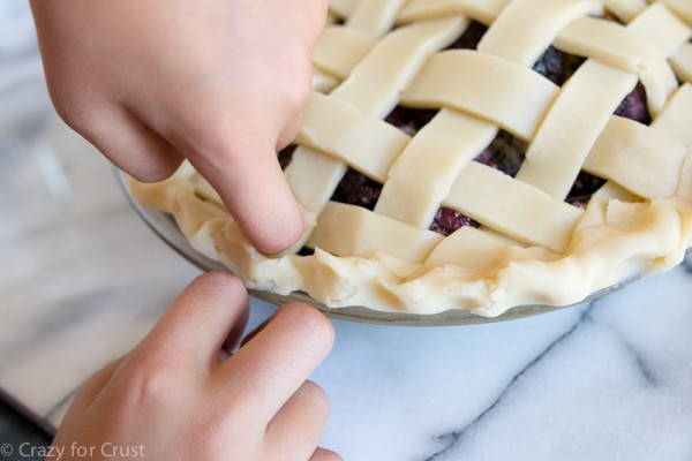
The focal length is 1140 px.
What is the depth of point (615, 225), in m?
0.368
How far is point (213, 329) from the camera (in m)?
0.352
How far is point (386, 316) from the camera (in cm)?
37.0
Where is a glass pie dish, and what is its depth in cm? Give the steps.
Pixel: (346, 312)
Opposite edges: (129, 202), (618, 289)
Size in the image = √((618 − 129)² + (289 − 202)²) = 497 px
True size ≈ 17.5 cm
Distance = focal length × true size ÷ size in the image = 1140 × 17.5 ÷ 497 = 40.1 cm
